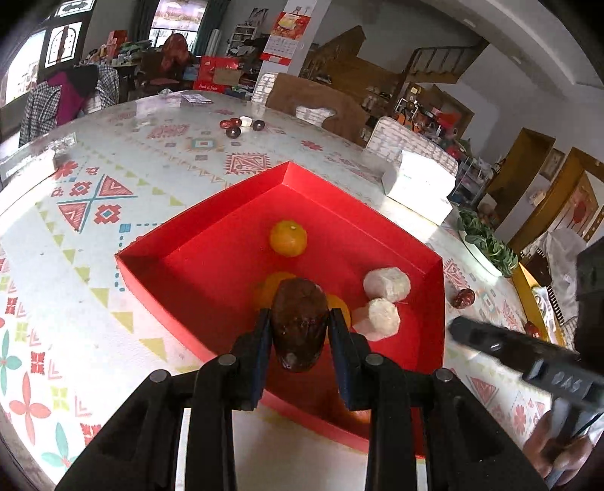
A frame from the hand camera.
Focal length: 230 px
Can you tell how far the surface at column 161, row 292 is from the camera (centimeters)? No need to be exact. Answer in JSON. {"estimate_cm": 14}
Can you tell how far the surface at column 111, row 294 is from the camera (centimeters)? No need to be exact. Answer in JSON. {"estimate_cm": 12}
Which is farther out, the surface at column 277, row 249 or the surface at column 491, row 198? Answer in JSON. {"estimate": "surface at column 491, row 198"}
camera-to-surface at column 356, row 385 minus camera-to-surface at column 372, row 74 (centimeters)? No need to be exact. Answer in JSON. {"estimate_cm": -284}
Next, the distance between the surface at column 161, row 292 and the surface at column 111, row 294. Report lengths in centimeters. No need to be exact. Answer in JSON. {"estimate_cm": 4}
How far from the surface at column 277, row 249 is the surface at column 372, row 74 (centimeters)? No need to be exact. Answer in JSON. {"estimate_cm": 424}
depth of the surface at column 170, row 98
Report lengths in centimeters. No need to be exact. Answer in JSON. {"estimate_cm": 48}
